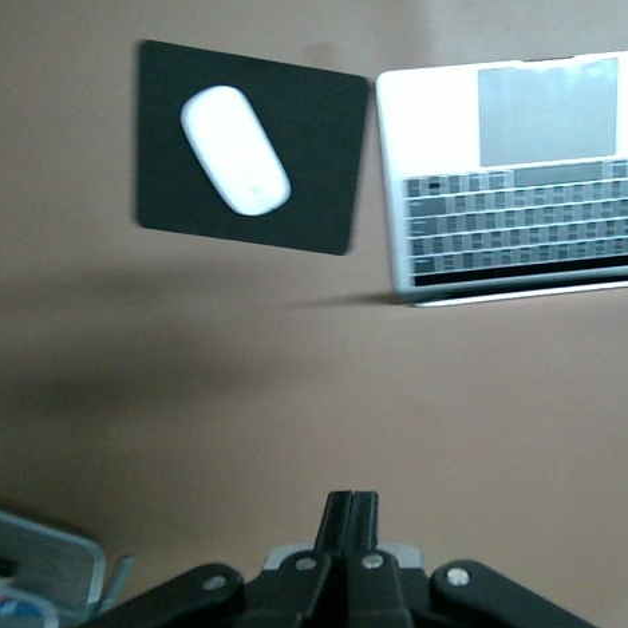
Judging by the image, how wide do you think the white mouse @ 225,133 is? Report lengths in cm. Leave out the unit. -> 6.1
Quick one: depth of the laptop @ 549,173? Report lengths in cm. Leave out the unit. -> 48.3
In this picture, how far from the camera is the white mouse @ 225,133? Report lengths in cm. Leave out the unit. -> 44.5
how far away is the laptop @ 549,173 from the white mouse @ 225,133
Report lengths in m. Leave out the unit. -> 0.294
